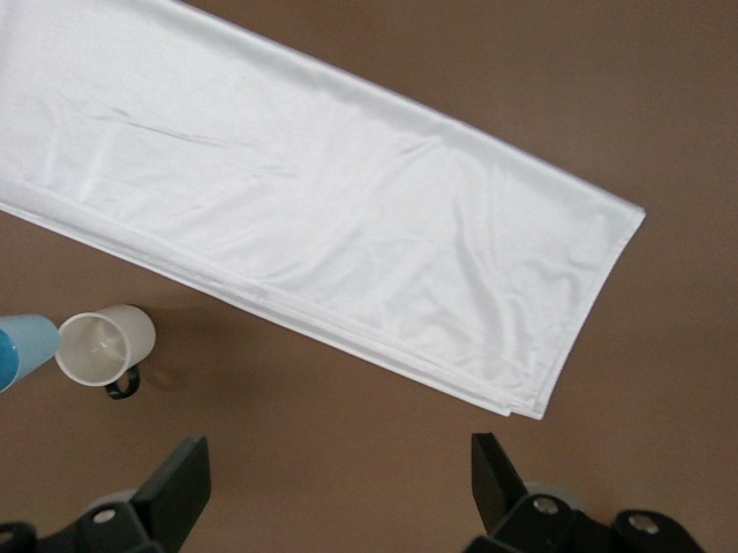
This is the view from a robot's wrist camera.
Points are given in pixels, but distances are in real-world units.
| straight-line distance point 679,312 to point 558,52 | 41.1 centimetres. |
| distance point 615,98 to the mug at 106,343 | 79.2 centimetres. |
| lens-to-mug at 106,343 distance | 63.1 centimetres. |
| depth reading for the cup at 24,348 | 49.4 centimetres. |
